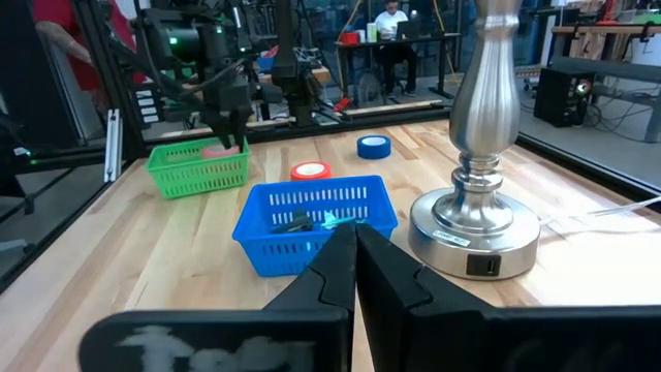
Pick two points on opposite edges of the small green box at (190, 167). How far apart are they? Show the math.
Real size ≈ 14.0 cm
Opposite edges: (152, 174), (248, 159)
Size in the image = √((248 − 152)² + (174 − 159)²) = 97 px
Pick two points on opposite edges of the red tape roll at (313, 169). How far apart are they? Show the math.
Real size ≈ 6.2 cm
Opposite edges: (290, 172), (330, 168)
Size in the image = √((330 − 290)² + (172 − 168)²) = 40 px
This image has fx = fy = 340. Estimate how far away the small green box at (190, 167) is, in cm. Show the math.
Depth = focal length × real size ÷ size in the image = 340 × 14.0 ÷ 97 = 49.1 cm
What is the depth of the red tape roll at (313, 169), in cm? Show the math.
Depth = focal length × real size ÷ size in the image = 340 × 6.2 ÷ 40 = 52.7 cm
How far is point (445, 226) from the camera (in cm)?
32.9
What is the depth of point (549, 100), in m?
3.387
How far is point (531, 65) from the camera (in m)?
4.354
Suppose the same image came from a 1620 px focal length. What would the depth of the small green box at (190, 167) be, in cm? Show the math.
Depth = focal length × real size ÷ size in the image = 1620 × 14.0 ÷ 97 = 233.8 cm
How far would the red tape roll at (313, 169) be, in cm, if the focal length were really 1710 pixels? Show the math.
Depth = focal length × real size ÷ size in the image = 1710 × 6.2 ÷ 40 = 265.1 cm
